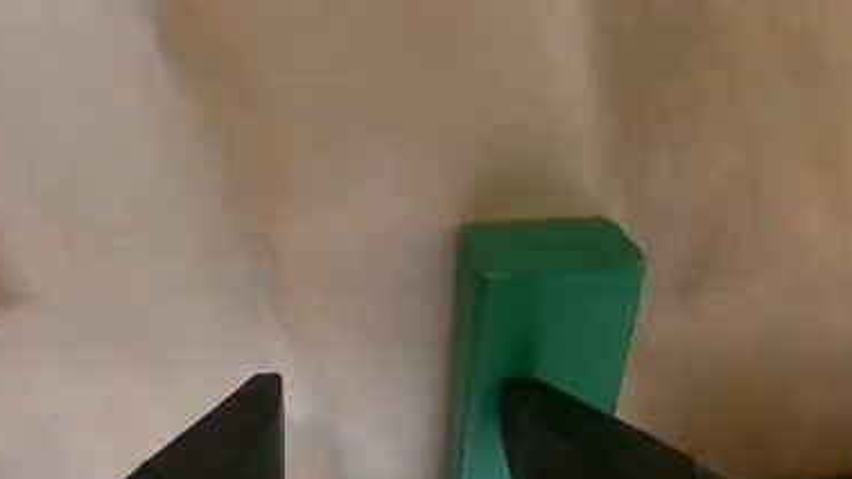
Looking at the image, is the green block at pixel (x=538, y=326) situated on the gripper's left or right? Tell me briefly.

right

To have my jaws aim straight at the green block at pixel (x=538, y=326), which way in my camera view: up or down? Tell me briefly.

Up, as the camera sees it.

